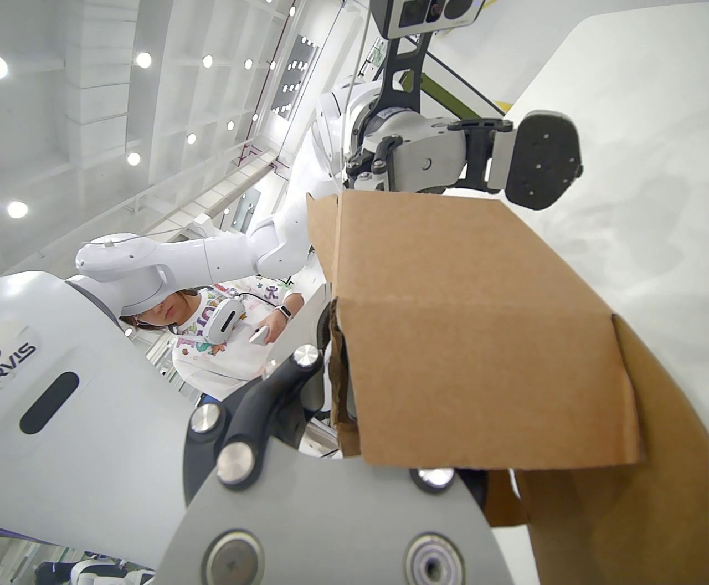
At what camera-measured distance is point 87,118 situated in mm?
3445

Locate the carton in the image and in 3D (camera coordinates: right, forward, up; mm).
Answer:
[477,344], at (33, 67, -18)

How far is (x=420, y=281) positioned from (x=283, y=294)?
90.7 centimetres

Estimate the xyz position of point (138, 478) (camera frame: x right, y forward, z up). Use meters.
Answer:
(-0.260, 0.298, -0.250)

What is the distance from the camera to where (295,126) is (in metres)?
5.876

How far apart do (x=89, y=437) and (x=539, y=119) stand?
50.4 centimetres

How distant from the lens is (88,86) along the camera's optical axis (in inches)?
127.83

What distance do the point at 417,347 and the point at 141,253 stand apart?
53.0 centimetres

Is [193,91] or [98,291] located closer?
[98,291]

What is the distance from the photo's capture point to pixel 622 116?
0.242 metres

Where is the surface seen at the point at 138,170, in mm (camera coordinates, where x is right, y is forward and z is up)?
(-3608, 4358, 1795)

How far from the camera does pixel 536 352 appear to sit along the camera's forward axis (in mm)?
66

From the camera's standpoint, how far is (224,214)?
5.849 meters

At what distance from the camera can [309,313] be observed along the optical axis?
0.105 meters

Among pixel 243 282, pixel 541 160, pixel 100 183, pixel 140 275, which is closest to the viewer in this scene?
pixel 541 160

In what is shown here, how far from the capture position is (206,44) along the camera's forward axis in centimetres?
408.9

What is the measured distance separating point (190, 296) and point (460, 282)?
94.0 cm

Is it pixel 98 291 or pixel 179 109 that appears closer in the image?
pixel 98 291
